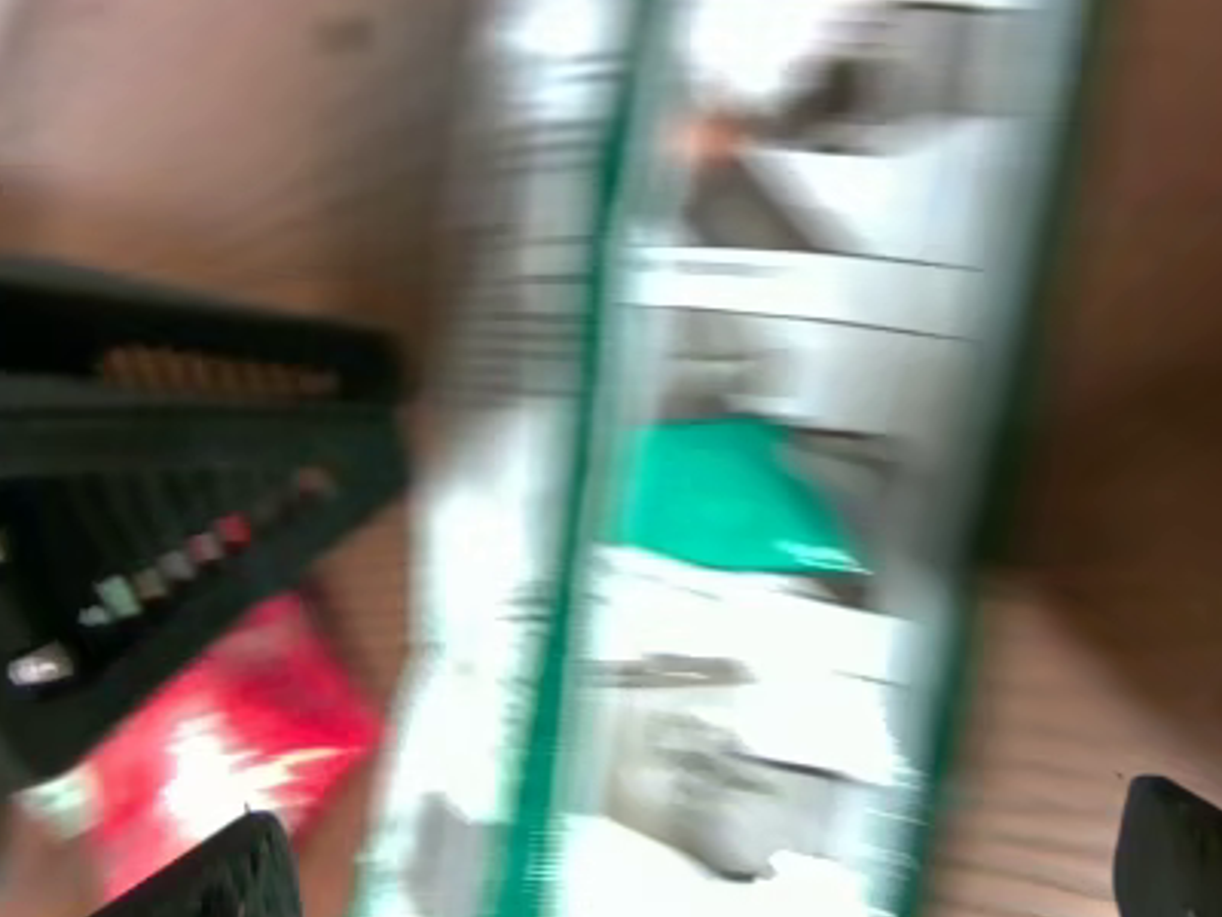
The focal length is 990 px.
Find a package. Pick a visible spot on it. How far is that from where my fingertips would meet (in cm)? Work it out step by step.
Where the fingertips would meet: at (679, 882), depth ≈ 9.5 cm
Package: at (725, 524), depth ≈ 14.4 cm
Ahead = object depth - fingertip depth = 14.4 - 9.5 = 4.9 cm
Right of the fingertips ≈ 0.7 cm
Down from the fingertips ≈ -3.4 cm
Total distance = √(ahead² + right² + down²) = √(4.9² + 0.7² + (-3.4)²) = 6.0 cm
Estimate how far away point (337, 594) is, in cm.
27.3
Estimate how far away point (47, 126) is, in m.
0.57
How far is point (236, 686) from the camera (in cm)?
26.3
